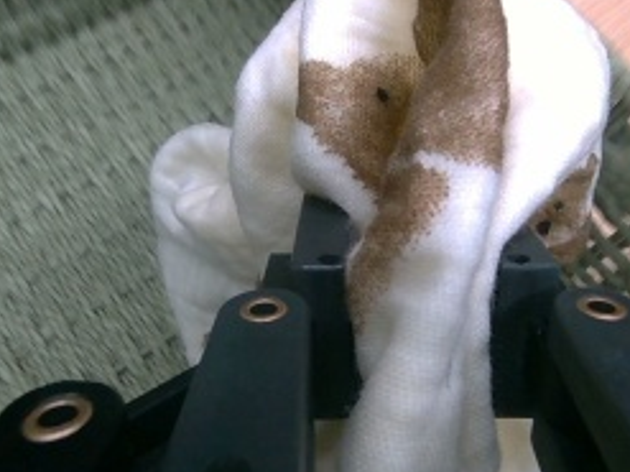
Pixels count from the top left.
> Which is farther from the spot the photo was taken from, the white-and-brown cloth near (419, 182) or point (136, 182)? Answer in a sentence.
Point (136, 182) is deeper.
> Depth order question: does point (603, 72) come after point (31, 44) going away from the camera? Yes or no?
no
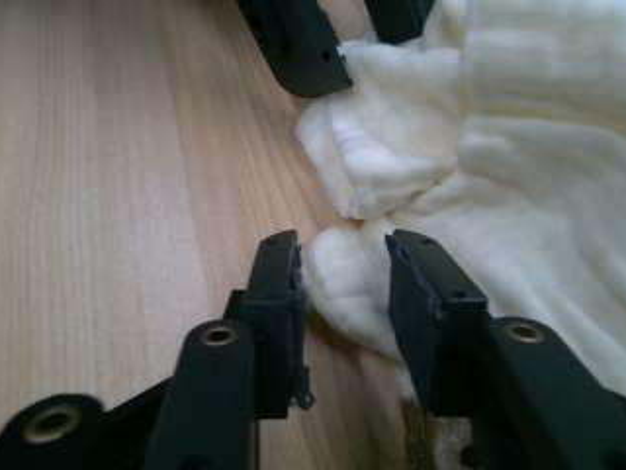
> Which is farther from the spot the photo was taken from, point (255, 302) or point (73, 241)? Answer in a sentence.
Point (73, 241) is deeper.
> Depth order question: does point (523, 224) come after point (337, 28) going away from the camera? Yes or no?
no
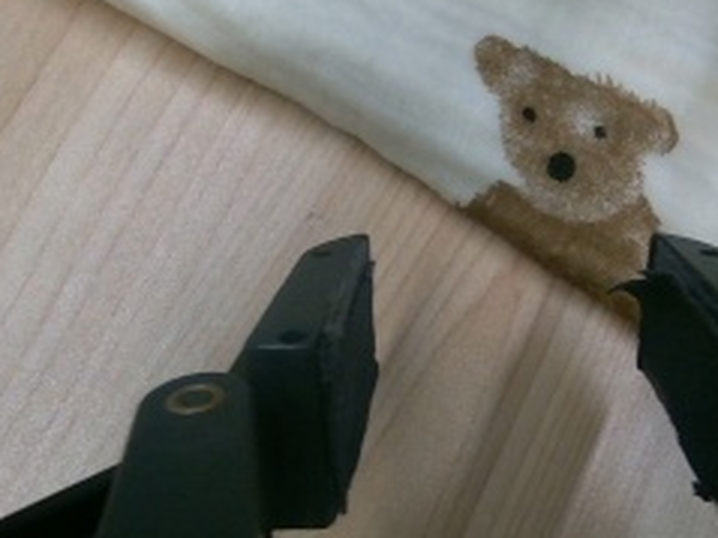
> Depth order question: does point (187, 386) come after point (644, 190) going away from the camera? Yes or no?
no
